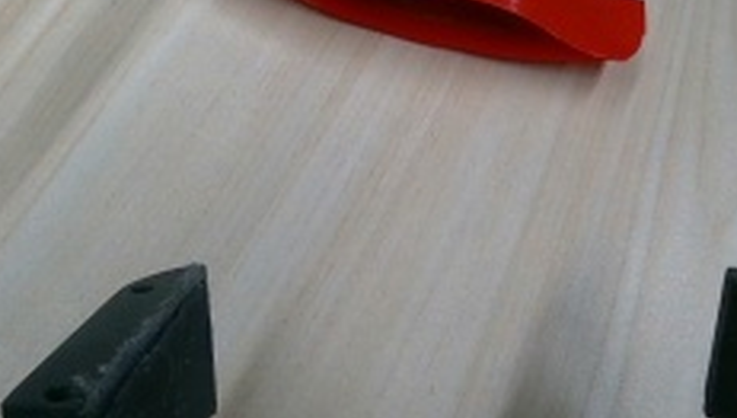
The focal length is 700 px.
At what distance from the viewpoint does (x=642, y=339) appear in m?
0.126

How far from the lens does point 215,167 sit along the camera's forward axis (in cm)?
13.4

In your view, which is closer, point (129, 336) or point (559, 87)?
point (129, 336)

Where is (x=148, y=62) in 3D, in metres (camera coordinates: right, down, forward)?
(-0.044, -0.029, 0.144)

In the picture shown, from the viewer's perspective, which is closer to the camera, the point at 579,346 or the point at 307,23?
the point at 579,346

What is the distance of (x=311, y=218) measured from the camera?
0.431ft

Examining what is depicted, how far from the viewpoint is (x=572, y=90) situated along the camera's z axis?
0.151 meters

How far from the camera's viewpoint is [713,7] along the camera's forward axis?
0.546 feet

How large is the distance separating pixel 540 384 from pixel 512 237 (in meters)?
0.029

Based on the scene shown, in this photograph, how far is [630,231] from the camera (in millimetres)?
137

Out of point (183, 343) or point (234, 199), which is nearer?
point (183, 343)

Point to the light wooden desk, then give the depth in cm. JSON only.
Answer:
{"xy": [492, 330], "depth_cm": 12.5}

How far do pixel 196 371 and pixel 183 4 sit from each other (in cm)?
9.1

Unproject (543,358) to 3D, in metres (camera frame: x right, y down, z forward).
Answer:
(0.032, 0.027, 0.123)

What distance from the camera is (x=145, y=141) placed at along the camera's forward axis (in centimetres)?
13.6

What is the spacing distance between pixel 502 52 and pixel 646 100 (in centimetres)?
3.4

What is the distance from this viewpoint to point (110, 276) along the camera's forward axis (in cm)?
12.3

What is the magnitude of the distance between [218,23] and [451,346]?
83 millimetres
